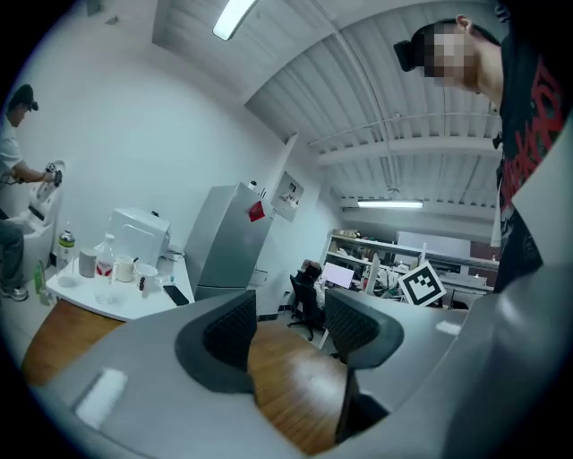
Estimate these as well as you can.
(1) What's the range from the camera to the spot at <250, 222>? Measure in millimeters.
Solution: That's 1131 mm.
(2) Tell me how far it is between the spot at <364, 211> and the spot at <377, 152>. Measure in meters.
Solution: My estimate is 2.025 m.
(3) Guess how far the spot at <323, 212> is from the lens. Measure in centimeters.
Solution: Its depth is about 280.7 cm.
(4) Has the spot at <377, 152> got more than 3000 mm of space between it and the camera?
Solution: no
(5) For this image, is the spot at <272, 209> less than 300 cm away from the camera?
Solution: yes
